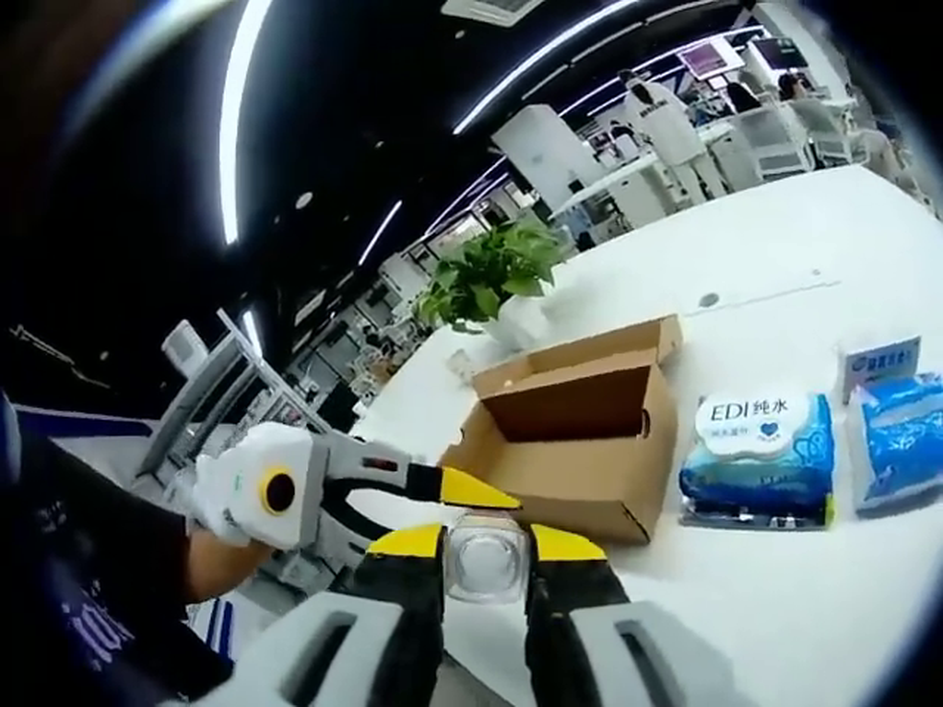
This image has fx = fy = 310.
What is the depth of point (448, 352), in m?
1.30
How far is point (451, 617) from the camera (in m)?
0.30
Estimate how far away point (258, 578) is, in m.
1.56
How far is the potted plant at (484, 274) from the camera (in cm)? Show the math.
Real span ≈ 23.5 cm
Opposite edges: (443, 260), (542, 295)
Apparent span = √((542 − 443)² + (295 − 260)²) = 105 px
Depth = focal length × real span / apparent span = 310 × 23.5 / 105 = 69.4 cm
